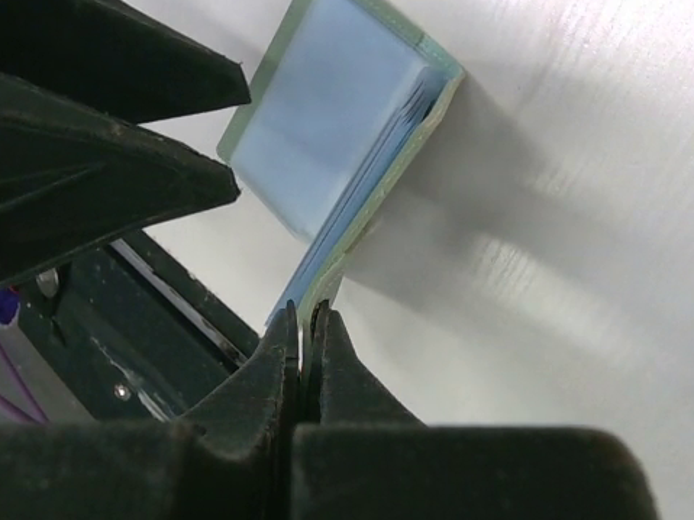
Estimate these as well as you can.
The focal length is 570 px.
Q: The point at [548, 115] is how far from the camera? Reply in plain English.
A: Maybe 19cm.
Q: please estimate depth for the point at [490, 299]
Reply in plain English.
A: The camera is 22cm from the point at [490, 299].
Q: Please compare the point at [457, 136] and the point at [47, 383] and say which is nearer to the camera. Reply in plain English.
A: the point at [457, 136]
